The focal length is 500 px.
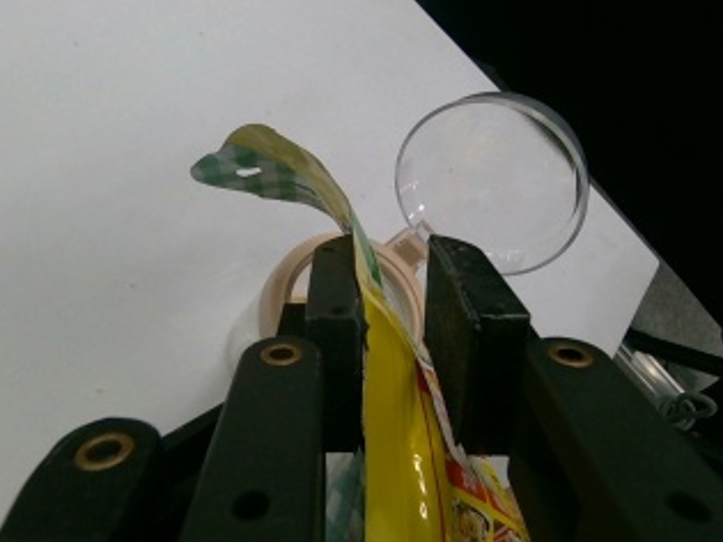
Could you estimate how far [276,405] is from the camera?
62mm

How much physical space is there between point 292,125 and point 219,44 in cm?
8.0

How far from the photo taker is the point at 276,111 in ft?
1.176

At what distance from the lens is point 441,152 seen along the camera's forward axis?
0.212 m

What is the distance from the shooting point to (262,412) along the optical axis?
0.061 metres

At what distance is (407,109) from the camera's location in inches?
16.41

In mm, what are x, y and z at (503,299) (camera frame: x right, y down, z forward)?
(23, 5, 82)

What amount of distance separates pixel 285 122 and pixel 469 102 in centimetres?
19.6

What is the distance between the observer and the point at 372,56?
0.422 meters

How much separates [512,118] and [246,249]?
18.1 cm

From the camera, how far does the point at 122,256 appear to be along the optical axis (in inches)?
10.85

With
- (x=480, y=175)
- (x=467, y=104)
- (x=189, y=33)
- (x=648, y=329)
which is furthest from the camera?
(x=648, y=329)

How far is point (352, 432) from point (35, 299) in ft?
0.779

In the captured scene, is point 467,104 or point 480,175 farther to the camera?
point 480,175

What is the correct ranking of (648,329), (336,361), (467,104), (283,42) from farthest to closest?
1. (648,329)
2. (283,42)
3. (467,104)
4. (336,361)

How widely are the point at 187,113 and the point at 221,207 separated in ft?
0.236

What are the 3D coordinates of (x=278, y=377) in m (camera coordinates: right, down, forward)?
(-0.011, 0.015, 0.068)

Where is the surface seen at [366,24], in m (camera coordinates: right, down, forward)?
(0.004, -0.216, 0.433)

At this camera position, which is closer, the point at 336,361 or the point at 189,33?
the point at 336,361

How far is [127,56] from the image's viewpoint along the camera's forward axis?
1.057 feet

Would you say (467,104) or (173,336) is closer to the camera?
(467,104)

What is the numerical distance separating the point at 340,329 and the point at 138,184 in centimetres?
26.0

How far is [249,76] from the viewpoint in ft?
1.178
